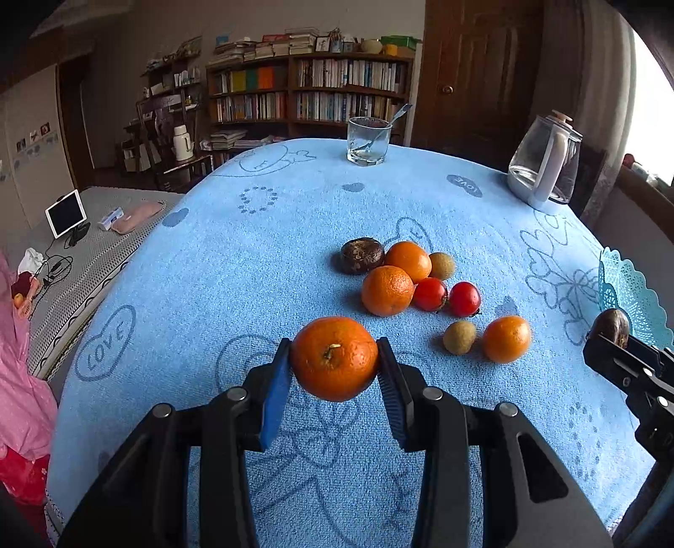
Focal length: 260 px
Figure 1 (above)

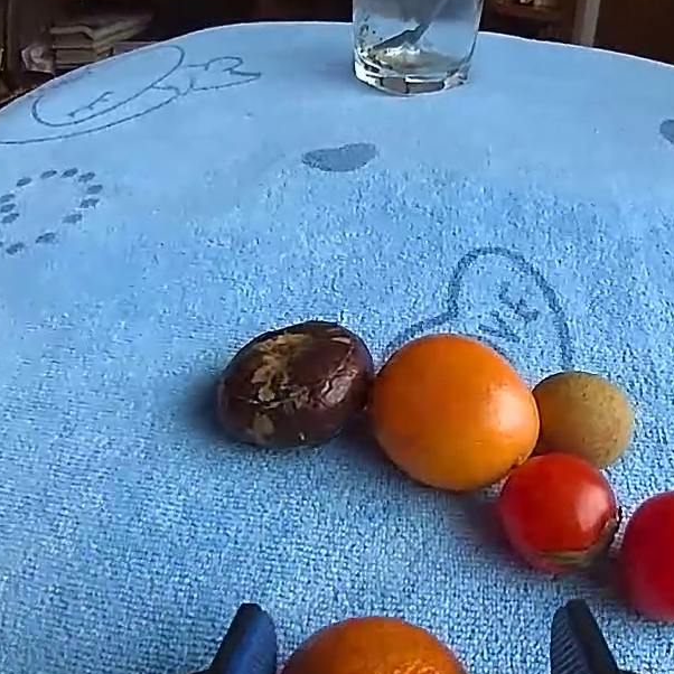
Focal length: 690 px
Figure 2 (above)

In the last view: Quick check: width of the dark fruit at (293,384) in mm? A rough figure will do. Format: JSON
{"answer_mm": 38}

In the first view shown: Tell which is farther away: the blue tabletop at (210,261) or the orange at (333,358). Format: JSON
{"answer": "blue tabletop"}

